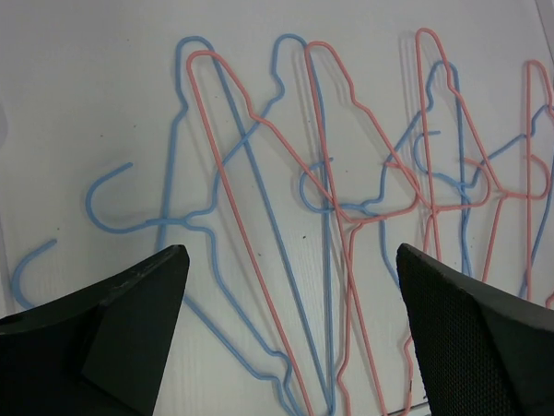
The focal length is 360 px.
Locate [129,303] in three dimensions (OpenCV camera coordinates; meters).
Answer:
(-0.040, 0.026, 0.099)

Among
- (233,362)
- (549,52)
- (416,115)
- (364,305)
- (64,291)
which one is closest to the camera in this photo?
(64,291)

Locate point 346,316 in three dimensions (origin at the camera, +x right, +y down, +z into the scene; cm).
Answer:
(7.0, 11.0, 36.2)

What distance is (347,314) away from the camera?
359 millimetres

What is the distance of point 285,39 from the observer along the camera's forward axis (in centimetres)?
37.9

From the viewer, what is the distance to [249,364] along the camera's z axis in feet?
1.073

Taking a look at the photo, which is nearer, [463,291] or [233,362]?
[463,291]

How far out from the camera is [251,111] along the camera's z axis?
13.94 inches

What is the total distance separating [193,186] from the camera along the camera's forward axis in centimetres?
33.1

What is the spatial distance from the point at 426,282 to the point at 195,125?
0.276 meters

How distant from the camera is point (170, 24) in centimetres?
34.3

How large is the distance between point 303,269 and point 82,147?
0.743 ft

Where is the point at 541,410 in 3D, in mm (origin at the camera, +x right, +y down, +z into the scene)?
(48, 37, 64)

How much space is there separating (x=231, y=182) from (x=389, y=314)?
8.47 inches

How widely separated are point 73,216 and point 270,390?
230 mm

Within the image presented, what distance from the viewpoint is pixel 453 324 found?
0.095 meters

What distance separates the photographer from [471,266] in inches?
16.50

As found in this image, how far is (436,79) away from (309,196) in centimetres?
23.2

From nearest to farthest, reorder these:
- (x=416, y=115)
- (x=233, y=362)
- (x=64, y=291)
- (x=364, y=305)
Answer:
(x=64, y=291), (x=233, y=362), (x=364, y=305), (x=416, y=115)

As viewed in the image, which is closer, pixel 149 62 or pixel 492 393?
pixel 492 393

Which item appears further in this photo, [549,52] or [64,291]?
[549,52]

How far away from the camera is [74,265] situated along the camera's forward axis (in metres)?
0.294

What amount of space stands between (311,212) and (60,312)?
296 mm
